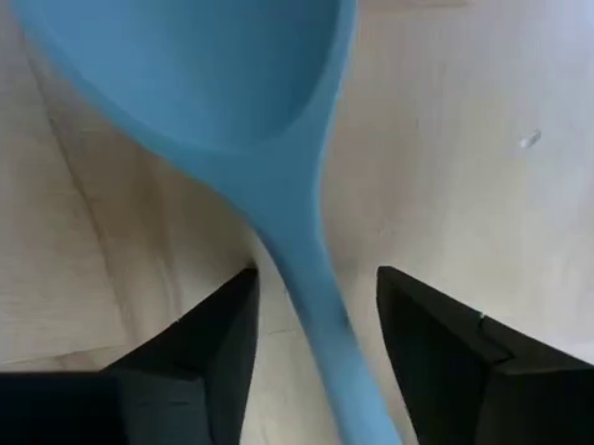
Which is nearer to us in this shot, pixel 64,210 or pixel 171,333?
Pixel 171,333.
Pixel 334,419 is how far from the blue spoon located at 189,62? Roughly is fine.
~11 cm.
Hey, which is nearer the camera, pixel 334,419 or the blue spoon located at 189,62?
The blue spoon located at 189,62.
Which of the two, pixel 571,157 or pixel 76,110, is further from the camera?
Pixel 571,157.
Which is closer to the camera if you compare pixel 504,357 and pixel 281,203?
Pixel 504,357.
